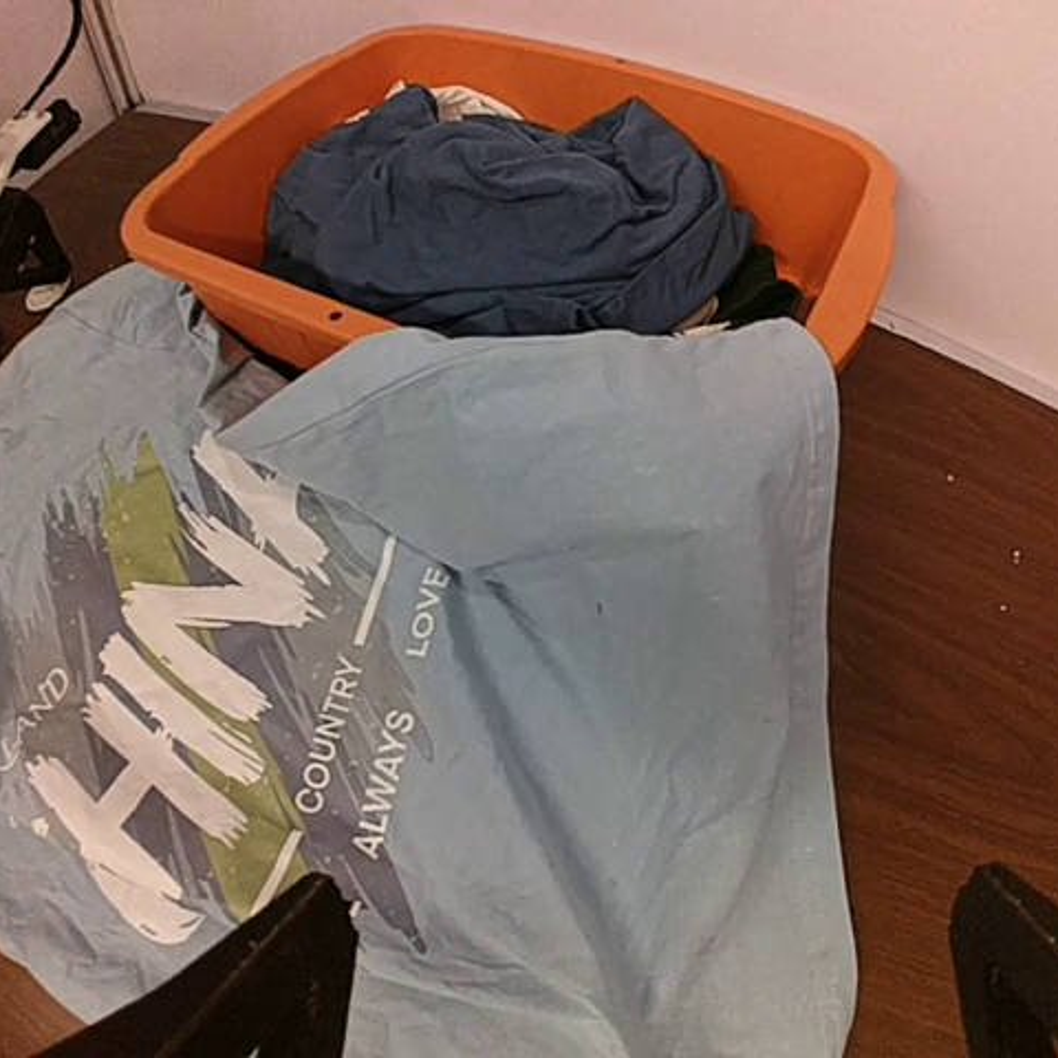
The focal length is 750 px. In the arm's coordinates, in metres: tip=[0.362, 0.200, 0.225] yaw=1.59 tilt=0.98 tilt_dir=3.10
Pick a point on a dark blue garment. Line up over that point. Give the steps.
Dark blue garment: pixel (477, 225)
Going straight down, the gripper lands at: (611, 938)
Gap right in the picture ≈ -0.078 m
Gap up in the picture ≈ 0.332 m
Picture right, in the arm's axes = (cos(yaw), sin(yaw)) = (cos(1.59), sin(1.59)) = (-0.019, 1.000)
Picture up, in the arm's axes = (-sin(yaw), cos(yaw)) = (-1.000, -0.019)
Move = gap right * picture right + gap up * picture up = -0.078 * (-0.019, 1.000) + 0.332 * (-1.000, -0.019) = (-0.331, -0.084) m
Goal = tip + move = (0.362, 0.200) + (-0.331, -0.084) = (0.031, 0.116) m
Length of the move = sqrt((-0.331)^2 + (-0.084)^2) = 0.341 m
Lined up to begin with (within 0.02 m)? 0.341 >= 0.02, so no
